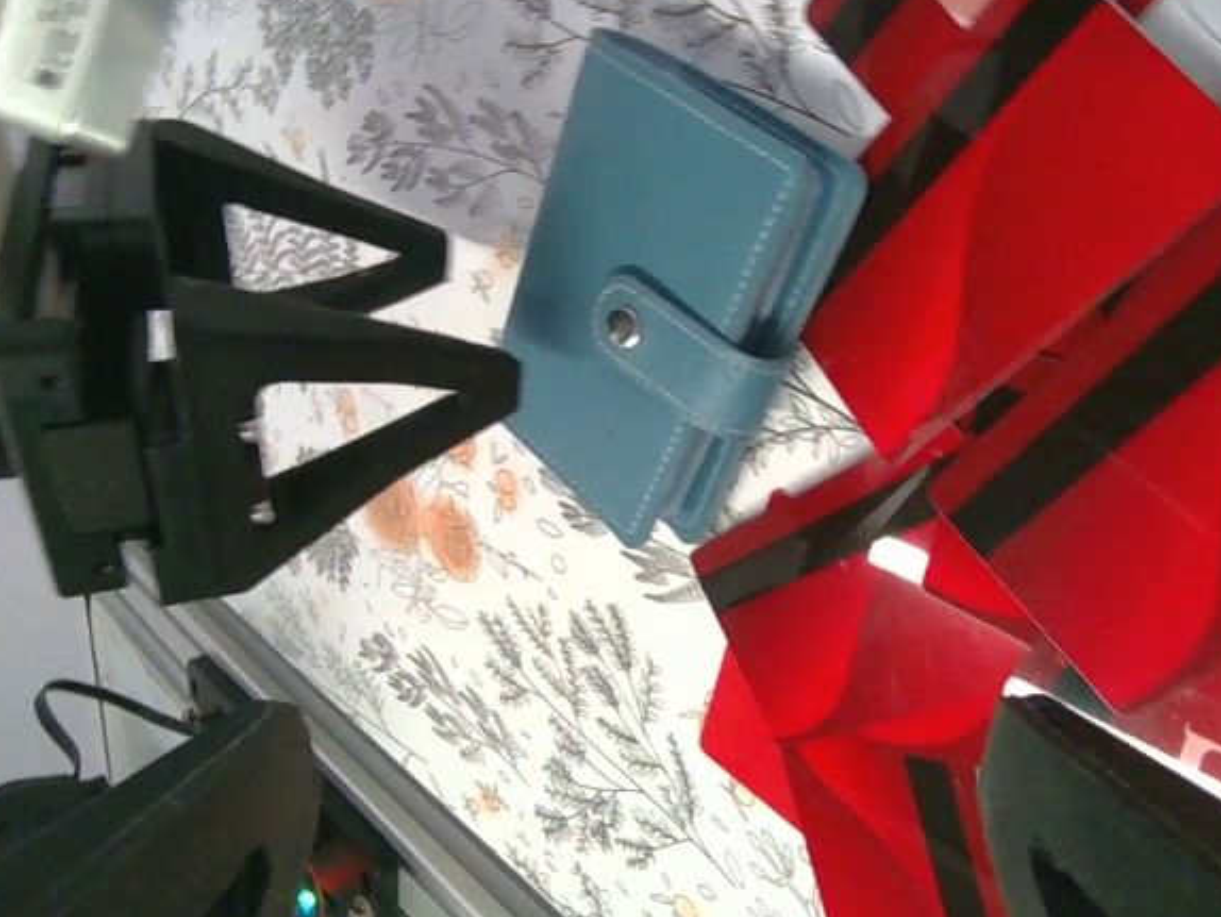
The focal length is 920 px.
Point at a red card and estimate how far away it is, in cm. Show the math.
Position in the image: (1071, 124)
Endpoints: (831, 377), (1157, 51)
Apparent size = sqrt((1157 - 831)^2 + (377 - 51)^2) = 461 px
Physical size: about 8.3 cm
Distance = focal length * physical size / apparent size = 920 * 8.3 / 461 = 16.6 cm
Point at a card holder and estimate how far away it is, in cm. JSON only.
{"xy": [700, 205], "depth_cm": 19.4}
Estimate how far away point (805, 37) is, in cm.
19.2
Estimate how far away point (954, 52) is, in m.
0.170
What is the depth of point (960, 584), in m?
0.184
